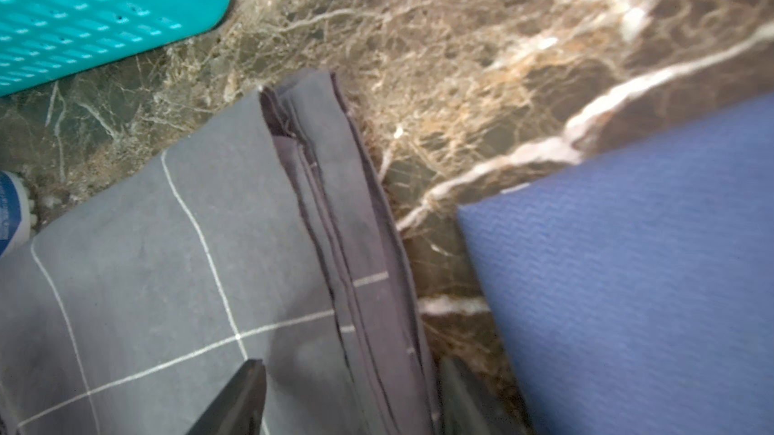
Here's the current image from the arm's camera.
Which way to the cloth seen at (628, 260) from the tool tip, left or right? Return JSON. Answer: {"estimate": "right"}
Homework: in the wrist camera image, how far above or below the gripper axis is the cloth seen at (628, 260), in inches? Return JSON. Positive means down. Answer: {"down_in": -1.7}
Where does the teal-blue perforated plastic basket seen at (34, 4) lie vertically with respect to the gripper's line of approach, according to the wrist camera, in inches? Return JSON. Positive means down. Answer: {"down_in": -3.8}
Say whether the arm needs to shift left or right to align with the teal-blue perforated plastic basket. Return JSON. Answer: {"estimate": "left"}
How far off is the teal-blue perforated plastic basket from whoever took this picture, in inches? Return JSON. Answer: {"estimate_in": 3.8}
